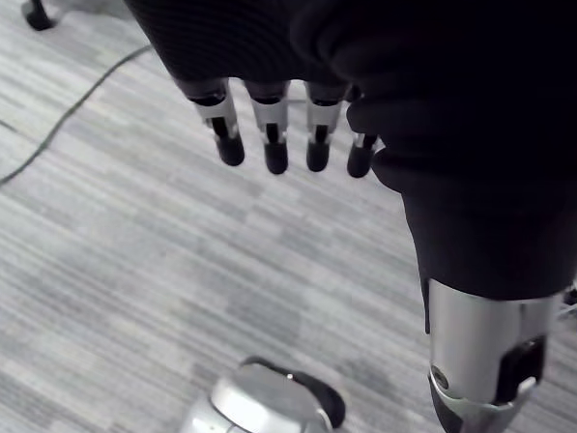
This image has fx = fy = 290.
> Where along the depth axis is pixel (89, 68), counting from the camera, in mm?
About 789 mm.
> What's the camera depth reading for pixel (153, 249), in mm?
Roughly 605 mm from the viewpoint.
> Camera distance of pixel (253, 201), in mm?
Close to 699 mm.
